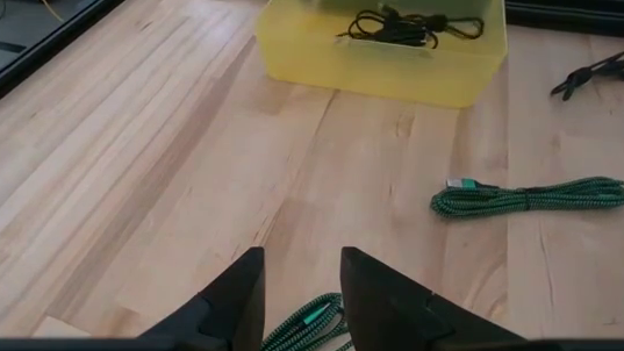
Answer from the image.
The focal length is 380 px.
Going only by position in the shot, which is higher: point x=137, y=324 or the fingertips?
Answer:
the fingertips
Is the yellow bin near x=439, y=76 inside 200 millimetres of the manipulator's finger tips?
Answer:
no
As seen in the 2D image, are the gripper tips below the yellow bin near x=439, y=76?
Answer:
yes
